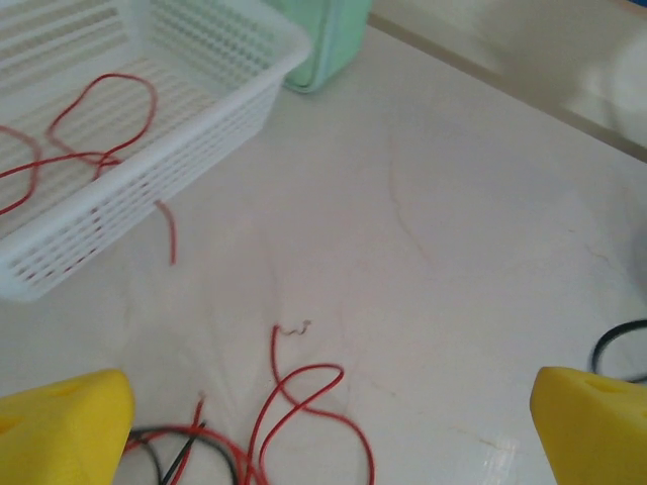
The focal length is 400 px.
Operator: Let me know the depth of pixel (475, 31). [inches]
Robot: 22.4 in
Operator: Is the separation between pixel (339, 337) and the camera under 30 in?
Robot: Yes
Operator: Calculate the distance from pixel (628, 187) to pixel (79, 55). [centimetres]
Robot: 64.4 cm
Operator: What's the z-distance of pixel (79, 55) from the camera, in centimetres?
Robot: 42.0 cm
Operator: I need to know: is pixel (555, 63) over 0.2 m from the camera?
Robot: Yes
